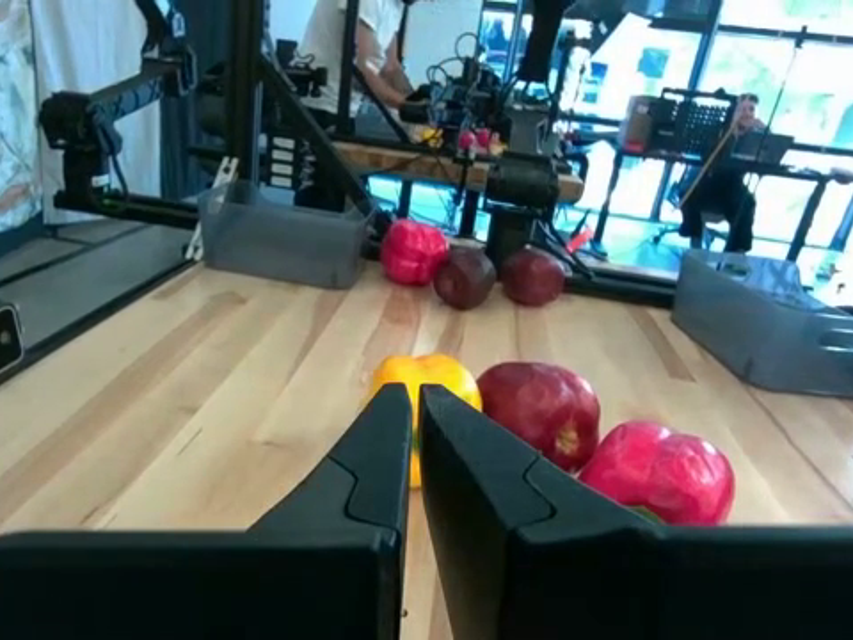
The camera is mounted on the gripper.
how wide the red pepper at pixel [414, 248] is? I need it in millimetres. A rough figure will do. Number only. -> 76
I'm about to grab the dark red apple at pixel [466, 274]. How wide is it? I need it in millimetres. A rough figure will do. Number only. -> 60
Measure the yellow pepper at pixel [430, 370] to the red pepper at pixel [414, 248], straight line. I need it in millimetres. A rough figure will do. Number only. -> 356
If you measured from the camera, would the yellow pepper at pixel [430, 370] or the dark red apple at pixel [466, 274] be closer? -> yellow pepper
